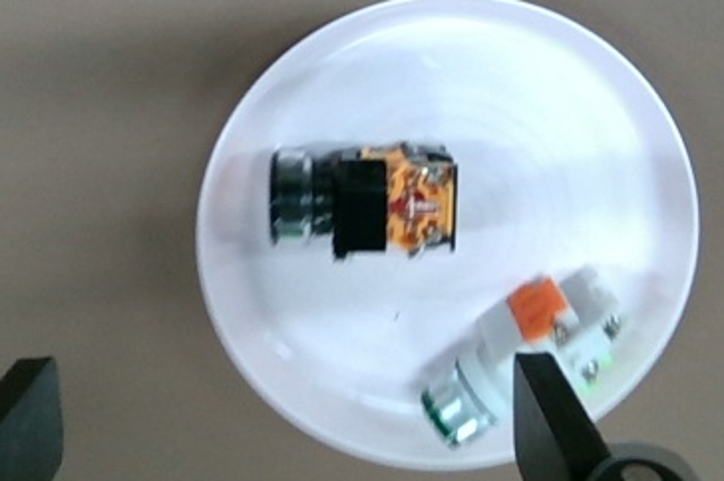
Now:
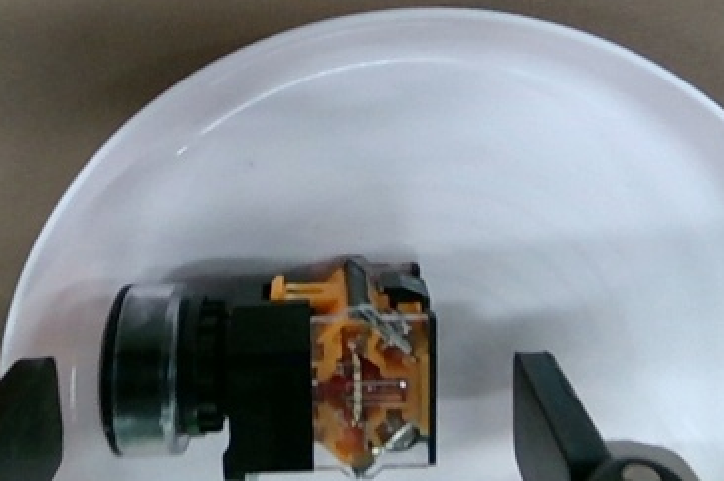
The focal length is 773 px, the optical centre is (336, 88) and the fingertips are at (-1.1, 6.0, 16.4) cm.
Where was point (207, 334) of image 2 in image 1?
[327, 176]
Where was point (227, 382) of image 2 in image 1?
[339, 200]
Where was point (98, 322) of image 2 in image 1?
[254, 177]
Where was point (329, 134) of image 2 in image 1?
[394, 66]
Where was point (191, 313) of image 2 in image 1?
[317, 165]
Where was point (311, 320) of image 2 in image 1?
[386, 167]
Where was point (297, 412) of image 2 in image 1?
[377, 216]
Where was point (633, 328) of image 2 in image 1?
[572, 190]
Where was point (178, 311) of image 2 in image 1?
[310, 164]
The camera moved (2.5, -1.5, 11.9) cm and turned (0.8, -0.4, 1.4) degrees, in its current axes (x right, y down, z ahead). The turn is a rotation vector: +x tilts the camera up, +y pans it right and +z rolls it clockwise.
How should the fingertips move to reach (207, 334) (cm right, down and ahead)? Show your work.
Same point in image 1: (327, 176)
Lens distortion: small
Corrected for the turn = (327, 176) rotated by (-0.8, 0.4, -1.4) degrees = (335, 187)
Shift in y = 187 - 334 = -147 px
Pixels from centre = 187 - 88 = 99 px
Depth = (focal length · move down - pixels from centre · move ahead) / shift = (773 · (-1.5) - 99 · 11.9) / (-147) = (-1159.5 - 1178.1) / (-147) = -2337.6 / (-147) = 15.9 cm
Right of the camera = (x - centre x) · depth / focal length = (207 - 336) · 15.9 / 773 = -2.7 cm
Down from the camera = (y - centre y) · depth / focal length = (334 - 88) · 15.9 / 773 = 5.1 cm
From the fingertips = (right, down, depth) - fingertips = (-2.7, 5.1, 15.9) - (-1.1, 6.0, 16.4) = (-1.6, -0.9, -0.5) cm
Between the fingers? yes
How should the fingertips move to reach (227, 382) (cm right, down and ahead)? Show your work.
Same point in image 1: (339, 200)
Lens distortion: small
Corrected for the turn = (339, 200) rotated by (-0.8, 0.4, -1.4) degrees = (347, 211)
Shift in y = 211 - 382 = -171 px
Pixels from centre = 211 - 88 = 123 px
Depth = (focal length · move down - pixels from centre · move ahead) / shift = (773 · (-1.5) - 123 · 11.9) / (-171) = (-1159.5 - 1463.7) / (-171) = -2623.2 / (-171) = 15.3 cm
Right of the camera = (x - centre x) · depth / focal length = (227 - 336) · 15.3 / 773 = -2.2 cm
Down from the camera = (y - centre y) · depth / focal length = (382 - 88) · 15.3 / 773 = 5.8 cm
From the fingertips = (right, down, depth) - fingertips = (-2.2, 5.8, 15.3) - (-1.1, 6.0, 16.4) = (-1.1, -0.2, -1.1) cm
Between the fingers? yes
